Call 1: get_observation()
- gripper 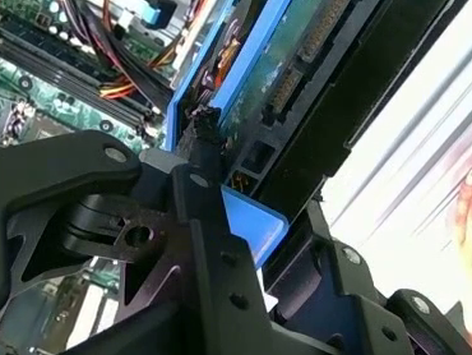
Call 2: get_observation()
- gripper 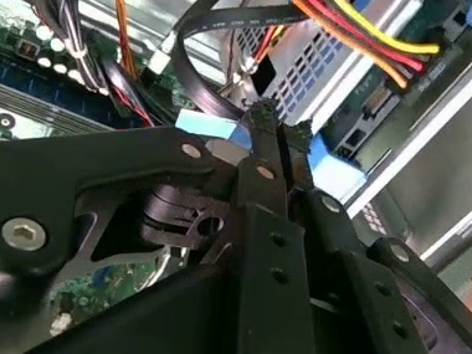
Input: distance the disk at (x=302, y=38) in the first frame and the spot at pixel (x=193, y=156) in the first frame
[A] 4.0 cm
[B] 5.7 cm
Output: A
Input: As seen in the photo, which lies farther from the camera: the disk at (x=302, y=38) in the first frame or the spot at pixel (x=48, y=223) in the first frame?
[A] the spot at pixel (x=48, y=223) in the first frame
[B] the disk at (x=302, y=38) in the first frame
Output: B
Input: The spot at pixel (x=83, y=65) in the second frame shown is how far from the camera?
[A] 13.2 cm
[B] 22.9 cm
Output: B
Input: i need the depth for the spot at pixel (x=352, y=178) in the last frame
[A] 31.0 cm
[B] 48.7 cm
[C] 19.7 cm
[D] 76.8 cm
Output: C
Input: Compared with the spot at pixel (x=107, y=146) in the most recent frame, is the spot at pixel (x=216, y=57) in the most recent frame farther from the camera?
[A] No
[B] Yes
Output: B
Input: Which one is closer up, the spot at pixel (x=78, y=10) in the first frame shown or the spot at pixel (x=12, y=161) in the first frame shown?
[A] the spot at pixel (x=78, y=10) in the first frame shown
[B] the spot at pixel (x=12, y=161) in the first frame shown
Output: B
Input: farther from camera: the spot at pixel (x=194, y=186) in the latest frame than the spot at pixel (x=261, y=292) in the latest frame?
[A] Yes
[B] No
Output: A
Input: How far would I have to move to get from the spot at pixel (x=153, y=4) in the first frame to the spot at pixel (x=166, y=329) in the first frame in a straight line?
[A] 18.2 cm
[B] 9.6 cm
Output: A
